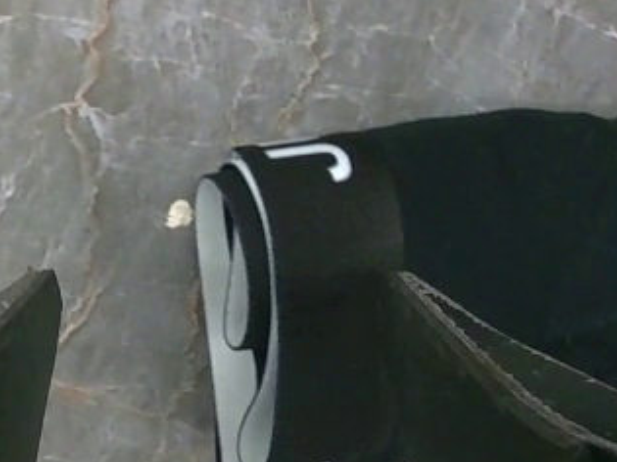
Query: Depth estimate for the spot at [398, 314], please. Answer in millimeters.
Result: Around 139 mm
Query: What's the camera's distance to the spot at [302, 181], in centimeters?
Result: Around 15.7 cm
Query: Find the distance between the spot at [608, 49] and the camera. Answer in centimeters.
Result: Around 20.7 cm
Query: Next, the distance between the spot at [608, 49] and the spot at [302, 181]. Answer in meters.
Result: Around 0.101 m
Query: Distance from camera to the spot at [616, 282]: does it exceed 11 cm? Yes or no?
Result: Yes
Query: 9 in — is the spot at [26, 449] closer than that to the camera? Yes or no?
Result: Yes
